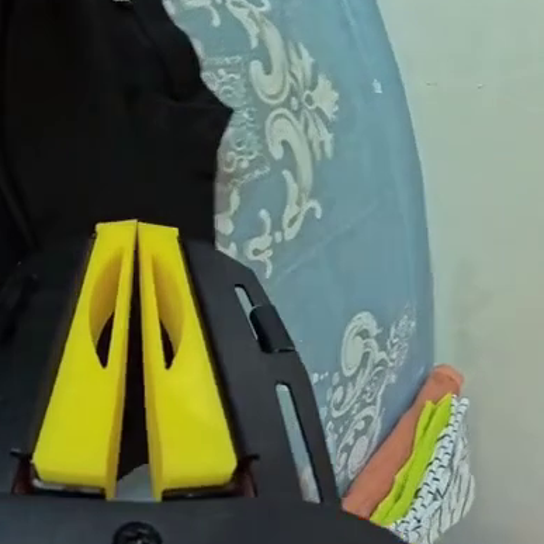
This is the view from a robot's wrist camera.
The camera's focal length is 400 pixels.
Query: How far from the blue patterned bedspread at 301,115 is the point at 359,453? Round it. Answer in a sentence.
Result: The 3D distance between the point at 359,453 and the blue patterned bedspread at 301,115 comes to 57 centimeters.
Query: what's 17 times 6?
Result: 17 times 6 is 102.
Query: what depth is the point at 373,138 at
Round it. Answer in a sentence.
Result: Looking through the camera, the point at 373,138 is about 69 centimeters away.
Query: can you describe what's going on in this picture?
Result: a black gripper with two yellow fingers is held over a blue fabric surface with a pale swirly floral pattern. some folded cloths in orange, lime green and black-and-white are stacked near the edge, next to a plain pale area. there's also something black and dark in the upper left.
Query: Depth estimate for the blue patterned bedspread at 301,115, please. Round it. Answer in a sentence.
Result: The camera sees the blue patterned bedspread at 301,115 at a depth of 52 centimeters.
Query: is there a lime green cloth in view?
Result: yes, there is
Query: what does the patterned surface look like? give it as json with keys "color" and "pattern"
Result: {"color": "blue", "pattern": "pale floral scrolls"}
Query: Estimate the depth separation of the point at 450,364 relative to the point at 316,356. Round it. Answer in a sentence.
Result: The extra depth of the point at 450,364 over the point at 316,356 is 47 centimeters.
